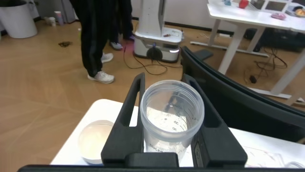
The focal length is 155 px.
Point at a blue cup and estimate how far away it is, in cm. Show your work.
Pixel: (95, 140)
Edges: (86, 161), (99, 119)
Span in the image = √((99 - 86)² + (161 - 119)²) = 44 px
Real span ≈ 7.3 cm
Depth = focal length × real span / span in the image = 155 × 7.3 / 44 = 25.7 cm
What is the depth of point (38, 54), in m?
1.861
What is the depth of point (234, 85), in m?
0.421
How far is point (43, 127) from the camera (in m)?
1.141
